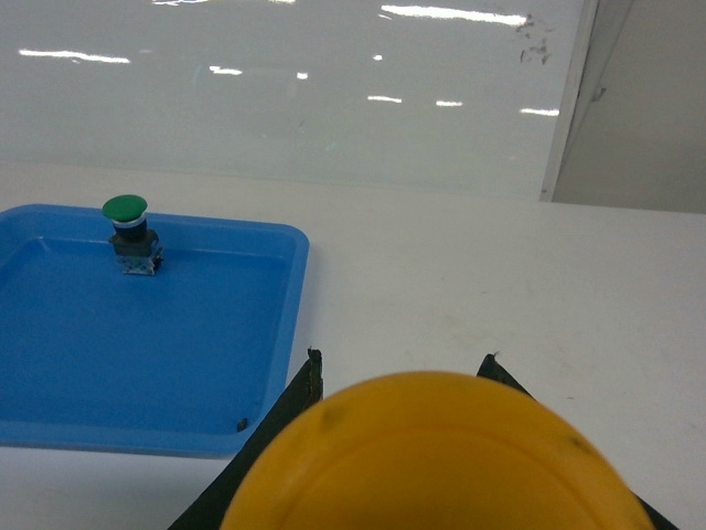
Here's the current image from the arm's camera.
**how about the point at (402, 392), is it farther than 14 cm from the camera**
no

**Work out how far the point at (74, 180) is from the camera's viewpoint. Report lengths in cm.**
approx. 57.9 cm

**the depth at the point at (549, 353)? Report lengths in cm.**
approx. 42.6 cm

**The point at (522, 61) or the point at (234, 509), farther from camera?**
the point at (522, 61)

